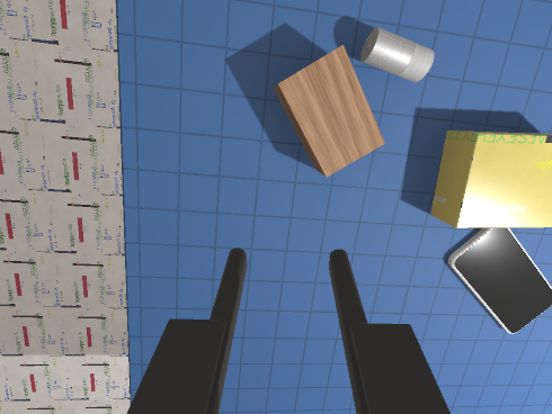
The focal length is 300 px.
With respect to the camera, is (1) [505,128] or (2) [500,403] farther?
(2) [500,403]

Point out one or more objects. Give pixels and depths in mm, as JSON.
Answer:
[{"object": "battery", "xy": [397, 55], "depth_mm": 234}, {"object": "box", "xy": [499, 180], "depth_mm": 262}, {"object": "block", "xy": [330, 113], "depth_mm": 231}, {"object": "phone", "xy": [502, 278], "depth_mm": 332}]

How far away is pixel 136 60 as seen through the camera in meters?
0.236

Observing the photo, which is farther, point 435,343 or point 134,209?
point 435,343

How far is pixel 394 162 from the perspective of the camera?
0.287 meters

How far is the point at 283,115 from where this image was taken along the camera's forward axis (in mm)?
262

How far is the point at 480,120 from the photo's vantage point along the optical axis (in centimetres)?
28.5

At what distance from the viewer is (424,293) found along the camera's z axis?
33.6 cm

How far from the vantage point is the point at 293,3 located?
0.780ft

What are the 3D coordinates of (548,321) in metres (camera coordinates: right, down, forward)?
(0.328, 0.138, 0.370)

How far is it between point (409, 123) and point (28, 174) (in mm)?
1131

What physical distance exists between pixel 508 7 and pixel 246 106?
9.32 inches

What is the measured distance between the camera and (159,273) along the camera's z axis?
29.2 centimetres

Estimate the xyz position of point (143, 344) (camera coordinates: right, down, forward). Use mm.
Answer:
(-137, 143, 313)

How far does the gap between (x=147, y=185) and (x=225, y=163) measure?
7.2cm

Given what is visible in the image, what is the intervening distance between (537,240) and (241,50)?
1.190 feet

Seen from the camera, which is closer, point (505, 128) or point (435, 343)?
point (505, 128)

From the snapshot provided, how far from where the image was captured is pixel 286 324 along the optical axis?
0.327 meters
